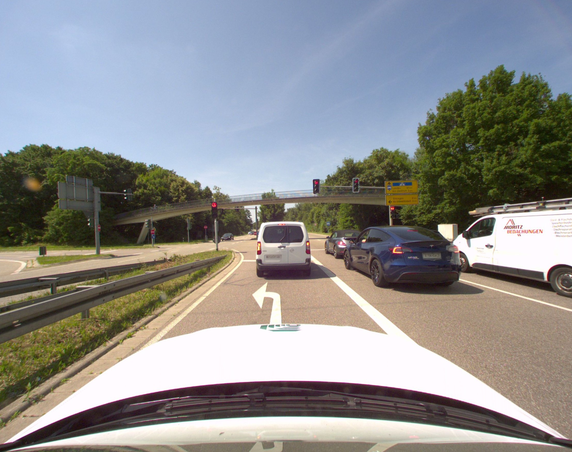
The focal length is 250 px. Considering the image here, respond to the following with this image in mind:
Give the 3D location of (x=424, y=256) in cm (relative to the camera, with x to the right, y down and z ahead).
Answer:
(317, 70, 585)

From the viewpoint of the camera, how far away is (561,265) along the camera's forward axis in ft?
19.3

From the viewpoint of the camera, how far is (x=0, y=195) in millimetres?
44585

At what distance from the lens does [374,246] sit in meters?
6.90

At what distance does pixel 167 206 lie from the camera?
54.2 m

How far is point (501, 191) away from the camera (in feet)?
64.3

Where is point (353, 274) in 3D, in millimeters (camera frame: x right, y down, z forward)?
(2255, 1598, 8451)

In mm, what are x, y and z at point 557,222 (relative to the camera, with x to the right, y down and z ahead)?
(6023, -76, 5782)

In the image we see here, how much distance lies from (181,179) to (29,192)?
27.7m

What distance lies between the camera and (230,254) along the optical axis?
1522 centimetres

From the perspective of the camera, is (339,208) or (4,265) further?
(339,208)

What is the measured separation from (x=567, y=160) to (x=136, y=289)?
26.6 metres

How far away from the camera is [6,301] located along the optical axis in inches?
238

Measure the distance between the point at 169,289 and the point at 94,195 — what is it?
19741 mm

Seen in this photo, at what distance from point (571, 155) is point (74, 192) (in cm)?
3591

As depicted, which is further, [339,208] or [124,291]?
[339,208]

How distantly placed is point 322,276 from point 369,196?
2928cm

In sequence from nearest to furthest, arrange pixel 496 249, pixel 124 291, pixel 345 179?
1. pixel 124 291
2. pixel 496 249
3. pixel 345 179

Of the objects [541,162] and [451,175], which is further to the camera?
[451,175]

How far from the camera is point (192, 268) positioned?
25.4 feet

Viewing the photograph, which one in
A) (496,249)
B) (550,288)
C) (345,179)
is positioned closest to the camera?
(550,288)

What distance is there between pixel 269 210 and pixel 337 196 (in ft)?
57.0

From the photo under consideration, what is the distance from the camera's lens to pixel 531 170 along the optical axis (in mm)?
17935
